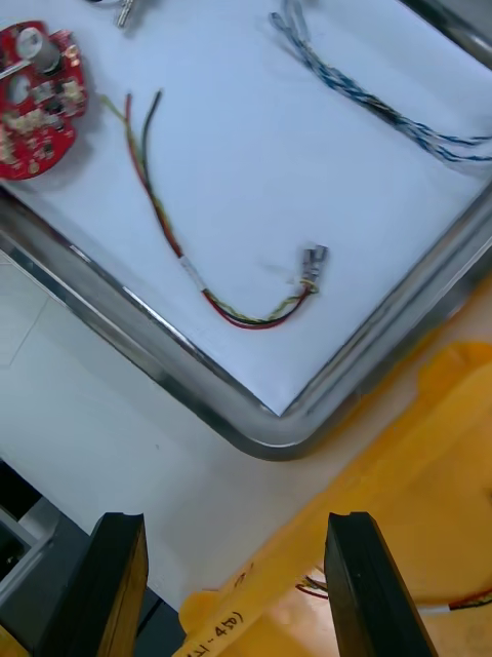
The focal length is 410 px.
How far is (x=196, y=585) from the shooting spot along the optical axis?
30.0 cm

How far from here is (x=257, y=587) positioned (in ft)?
0.684

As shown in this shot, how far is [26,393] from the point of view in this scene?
0.969 feet

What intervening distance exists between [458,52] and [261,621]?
1.220 ft

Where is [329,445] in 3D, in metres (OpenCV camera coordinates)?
(0.058, 0.073, 0.254)

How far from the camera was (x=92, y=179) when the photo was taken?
0.815 feet

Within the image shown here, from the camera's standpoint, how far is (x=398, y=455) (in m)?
0.179

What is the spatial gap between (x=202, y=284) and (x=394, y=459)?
0.467 ft

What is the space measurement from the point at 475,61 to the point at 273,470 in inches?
10.02

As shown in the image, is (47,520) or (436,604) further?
(47,520)

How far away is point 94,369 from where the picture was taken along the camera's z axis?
28.0 cm

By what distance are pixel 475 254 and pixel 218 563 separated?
262 mm

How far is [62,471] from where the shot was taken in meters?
0.304

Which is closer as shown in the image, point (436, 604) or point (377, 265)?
point (377, 265)

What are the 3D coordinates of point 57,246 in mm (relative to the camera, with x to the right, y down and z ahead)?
(-112, -51, 252)

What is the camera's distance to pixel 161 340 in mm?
245

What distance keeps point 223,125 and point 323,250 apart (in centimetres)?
9.0

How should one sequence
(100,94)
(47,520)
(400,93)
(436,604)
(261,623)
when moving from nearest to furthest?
(400,93), (100,94), (436,604), (261,623), (47,520)

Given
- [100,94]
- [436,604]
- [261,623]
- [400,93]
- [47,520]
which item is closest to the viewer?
[400,93]

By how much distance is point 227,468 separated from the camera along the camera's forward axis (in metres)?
0.275

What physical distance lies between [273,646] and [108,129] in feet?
1.208

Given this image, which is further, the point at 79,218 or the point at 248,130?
the point at 79,218

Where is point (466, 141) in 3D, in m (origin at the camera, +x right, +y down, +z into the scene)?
(0.118, -0.096, 0.205)
